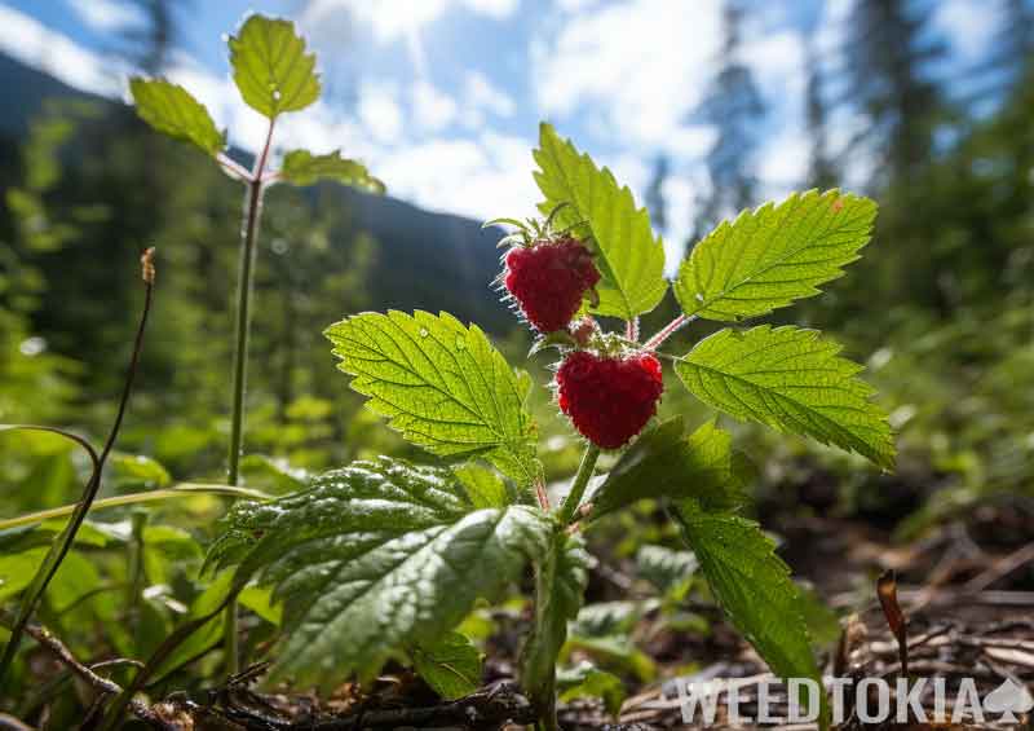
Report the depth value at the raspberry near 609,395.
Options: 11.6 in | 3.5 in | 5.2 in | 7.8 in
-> 5.2 in
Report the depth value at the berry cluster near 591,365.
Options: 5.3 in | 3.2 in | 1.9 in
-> 5.3 in
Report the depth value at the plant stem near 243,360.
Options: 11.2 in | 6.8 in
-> 6.8 in
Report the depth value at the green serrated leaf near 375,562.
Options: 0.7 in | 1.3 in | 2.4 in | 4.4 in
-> 4.4 in
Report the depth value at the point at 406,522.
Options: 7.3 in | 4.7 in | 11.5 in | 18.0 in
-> 4.7 in
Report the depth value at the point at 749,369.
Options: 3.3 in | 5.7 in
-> 5.7 in
